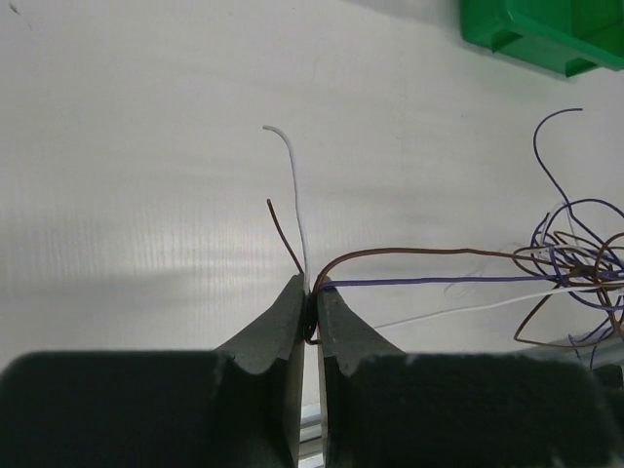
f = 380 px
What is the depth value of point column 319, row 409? Approximately 12.3 inches
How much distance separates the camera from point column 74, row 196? Approximately 9.5 inches
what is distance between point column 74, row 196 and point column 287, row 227 Approximately 5.8 inches
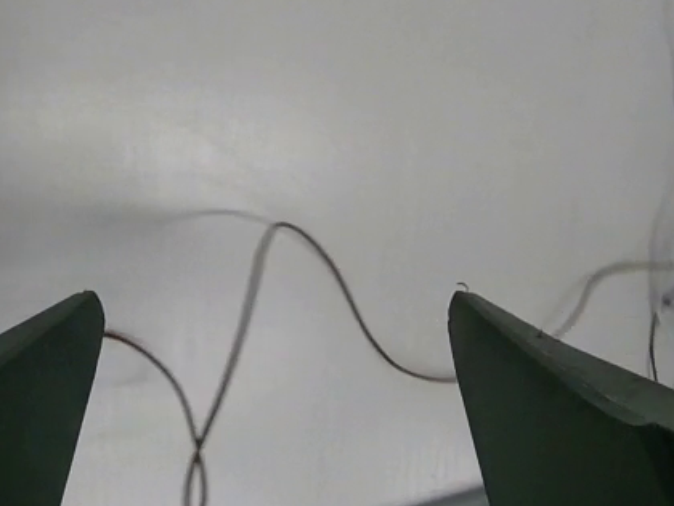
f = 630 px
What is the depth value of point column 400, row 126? Approximately 10.5 inches
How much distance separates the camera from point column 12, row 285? Approximately 7.8 inches
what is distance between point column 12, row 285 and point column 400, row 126 Approximately 6.5 inches
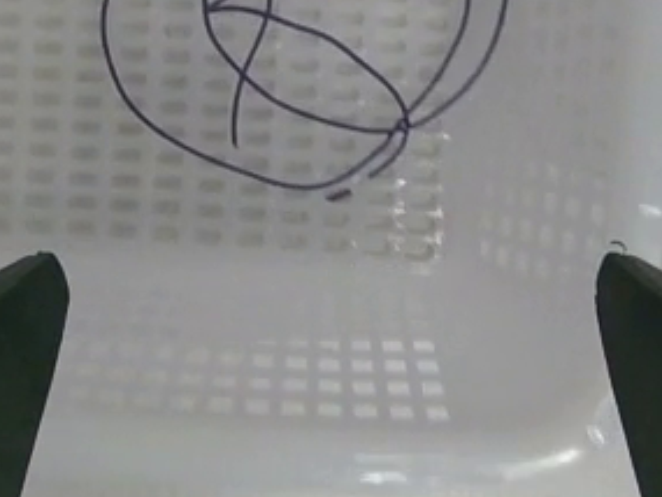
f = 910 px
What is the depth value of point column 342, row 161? Approximately 13.3 inches
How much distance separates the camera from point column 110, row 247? Approximately 13.5 inches
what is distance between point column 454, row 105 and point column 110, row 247 Approximately 5.5 inches
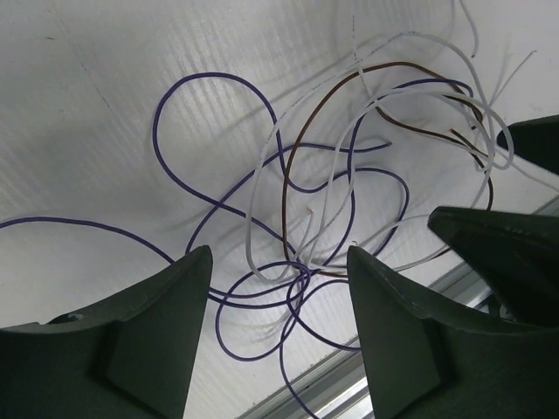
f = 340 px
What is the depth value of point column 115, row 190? Approximately 5.8 inches
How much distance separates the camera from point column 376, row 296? Approximately 4.0 inches
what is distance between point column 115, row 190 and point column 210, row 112 Approximately 2.1 inches
